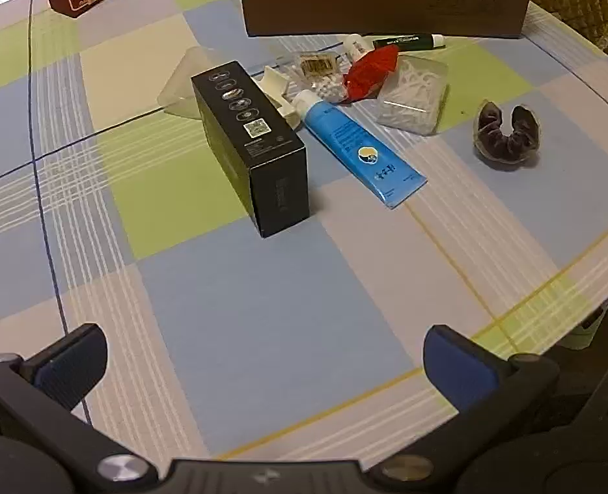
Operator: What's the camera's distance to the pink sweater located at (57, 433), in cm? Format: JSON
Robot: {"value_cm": null}
Operator: Determine whether the spot at pixel (433, 153) or the checked tablecloth located at (269, 289) is closer to the camera. Format: JSON
Robot: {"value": "checked tablecloth located at (269, 289)"}
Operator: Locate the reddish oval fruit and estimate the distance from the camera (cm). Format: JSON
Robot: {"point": null, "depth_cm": null}
